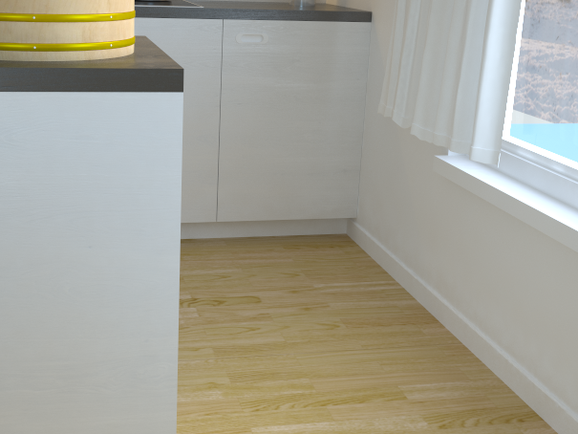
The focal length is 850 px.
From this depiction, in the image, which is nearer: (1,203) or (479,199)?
(1,203)

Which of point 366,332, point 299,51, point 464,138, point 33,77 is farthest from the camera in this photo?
point 299,51

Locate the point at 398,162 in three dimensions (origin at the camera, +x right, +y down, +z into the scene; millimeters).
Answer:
(402, -203, 3140)

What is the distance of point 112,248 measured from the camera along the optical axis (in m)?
1.46

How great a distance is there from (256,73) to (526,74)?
1.16 metres

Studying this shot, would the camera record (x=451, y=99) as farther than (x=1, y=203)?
Yes

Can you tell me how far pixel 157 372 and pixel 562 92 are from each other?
1.38 meters

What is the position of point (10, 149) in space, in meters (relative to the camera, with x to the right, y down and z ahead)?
(-0.46, -0.11, 1.37)

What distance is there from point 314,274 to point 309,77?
783 mm

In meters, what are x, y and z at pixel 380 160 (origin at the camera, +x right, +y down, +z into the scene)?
(0.35, -0.22, 3.31)

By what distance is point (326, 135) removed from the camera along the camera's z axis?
3438 mm

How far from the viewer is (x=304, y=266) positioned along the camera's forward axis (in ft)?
10.7

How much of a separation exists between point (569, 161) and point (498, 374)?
647 millimetres

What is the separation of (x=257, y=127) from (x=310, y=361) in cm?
116

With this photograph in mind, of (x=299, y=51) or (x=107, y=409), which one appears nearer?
(x=107, y=409)

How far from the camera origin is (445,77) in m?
2.48

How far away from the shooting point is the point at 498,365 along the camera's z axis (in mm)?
2491

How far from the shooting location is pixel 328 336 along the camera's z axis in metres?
2.68

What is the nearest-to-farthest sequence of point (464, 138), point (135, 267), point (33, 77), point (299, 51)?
point (33, 77) → point (135, 267) → point (464, 138) → point (299, 51)

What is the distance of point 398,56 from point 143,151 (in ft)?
5.50

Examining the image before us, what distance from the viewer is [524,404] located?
235cm

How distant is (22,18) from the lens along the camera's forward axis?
4.56ft

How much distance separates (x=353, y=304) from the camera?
116 inches
